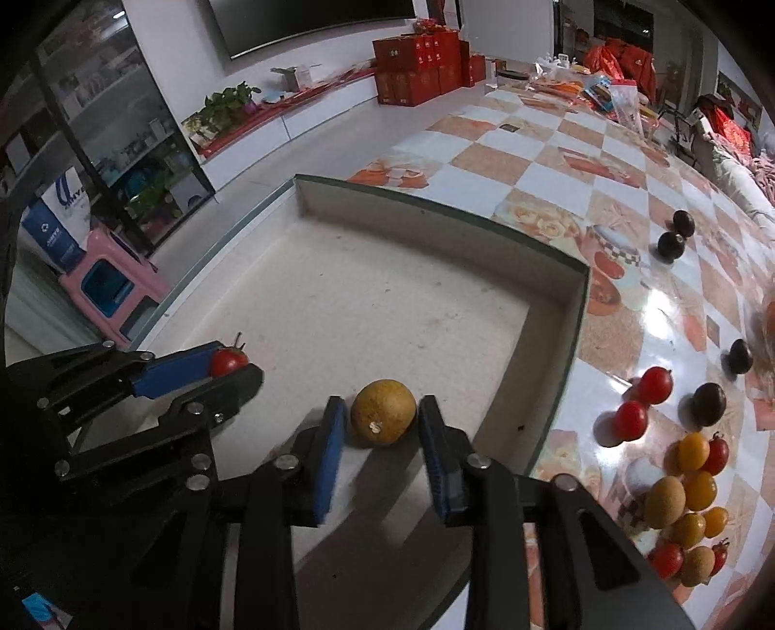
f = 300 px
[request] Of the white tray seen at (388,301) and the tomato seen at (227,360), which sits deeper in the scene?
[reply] Farther: the white tray
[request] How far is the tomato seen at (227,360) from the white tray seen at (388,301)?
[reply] Roughly 0.093 m in a straight line.
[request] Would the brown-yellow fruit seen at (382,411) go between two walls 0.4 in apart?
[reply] no
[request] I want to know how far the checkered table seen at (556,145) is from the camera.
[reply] I'd estimate 0.246 m.
